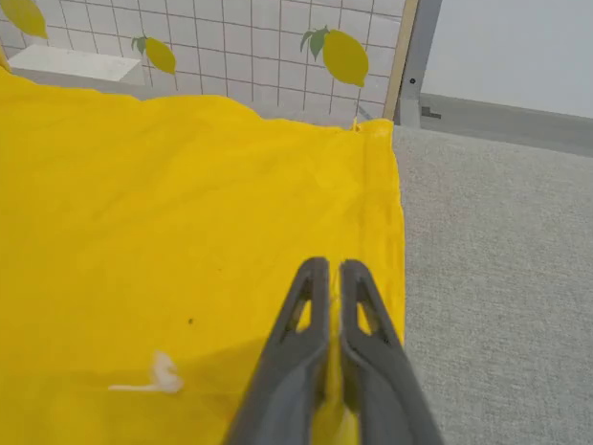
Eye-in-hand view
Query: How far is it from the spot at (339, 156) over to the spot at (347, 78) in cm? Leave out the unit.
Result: 58.4
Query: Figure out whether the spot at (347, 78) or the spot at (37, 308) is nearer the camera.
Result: spot at (37, 308)
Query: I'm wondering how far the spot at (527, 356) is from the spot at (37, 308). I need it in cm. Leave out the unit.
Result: 20.4
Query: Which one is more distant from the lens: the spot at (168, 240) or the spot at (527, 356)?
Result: spot at (168, 240)
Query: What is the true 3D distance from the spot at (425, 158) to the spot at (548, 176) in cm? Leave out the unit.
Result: 8.5
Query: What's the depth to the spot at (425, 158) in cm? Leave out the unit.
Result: 31.6
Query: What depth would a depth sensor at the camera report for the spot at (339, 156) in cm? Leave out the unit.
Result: 29.6
